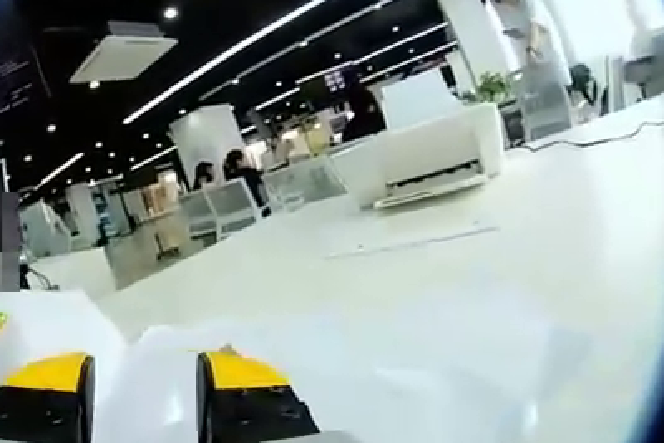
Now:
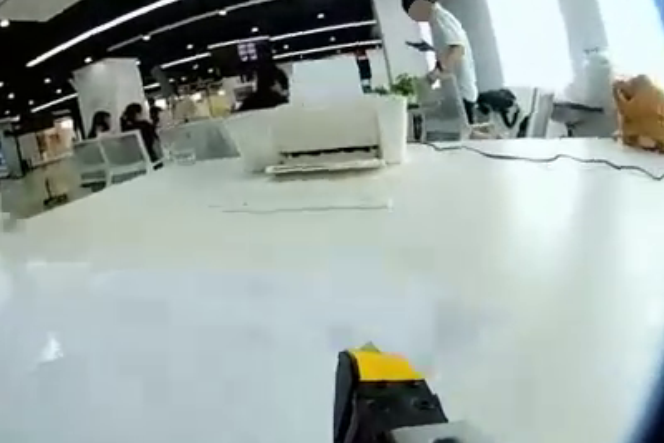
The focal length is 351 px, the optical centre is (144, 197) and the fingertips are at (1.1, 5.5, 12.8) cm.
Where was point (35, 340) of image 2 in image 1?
[155, 403]
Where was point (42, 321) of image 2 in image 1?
[161, 382]
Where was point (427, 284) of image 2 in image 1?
[538, 306]
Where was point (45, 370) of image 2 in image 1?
[167, 433]
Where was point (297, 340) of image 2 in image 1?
[416, 385]
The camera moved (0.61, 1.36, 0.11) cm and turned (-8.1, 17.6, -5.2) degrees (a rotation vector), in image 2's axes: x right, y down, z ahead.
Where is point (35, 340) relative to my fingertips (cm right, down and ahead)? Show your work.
Match in image 1: (155, 403)
Lens distortion: too large to triangulate
Depth by eye ≈ 30.6 cm
Right of the camera ≈ -10.4 cm
Down from the camera ≈ 13.8 cm
Offset = (right, down, depth) - fingertips = (-10.4, 13.8, 30.6) - (1.1, 5.5, 12.8) = (-11.5, 8.3, 17.8) cm
Between the fingers? no
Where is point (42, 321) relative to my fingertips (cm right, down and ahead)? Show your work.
Match in image 1: (161, 382)
Lens distortion: too large to triangulate
Depth by eye ≈ 34.9 cm
Right of the camera ≈ -10.9 cm
Down from the camera ≈ 13.3 cm
Offset = (right, down, depth) - fingertips = (-10.9, 13.3, 34.9) - (1.1, 5.5, 12.8) = (-12.0, 7.8, 22.1) cm
Between the fingers? no
